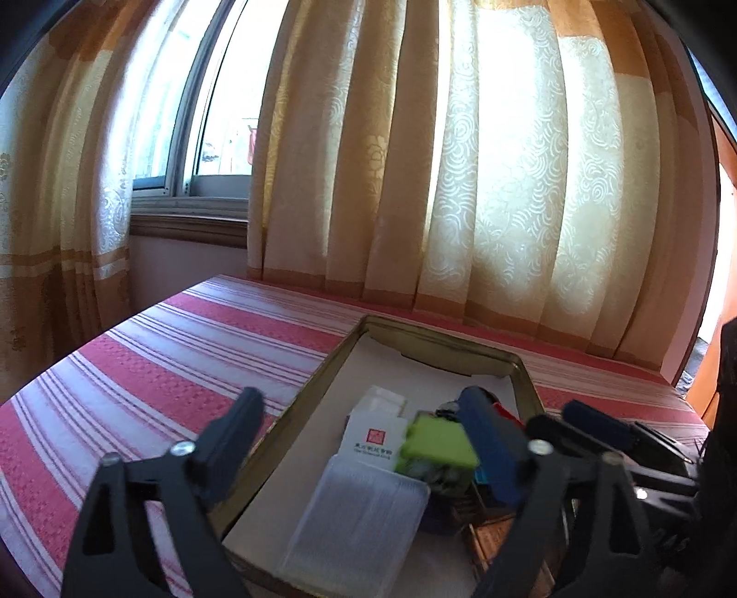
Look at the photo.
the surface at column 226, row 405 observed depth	21.7 centimetres.
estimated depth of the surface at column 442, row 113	35.2 centimetres.
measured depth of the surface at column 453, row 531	13.3 centimetres.
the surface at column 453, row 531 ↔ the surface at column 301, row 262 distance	46.2 centimetres.
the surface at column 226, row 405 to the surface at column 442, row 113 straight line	49.0 centimetres.
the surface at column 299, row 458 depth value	17.6 centimetres.
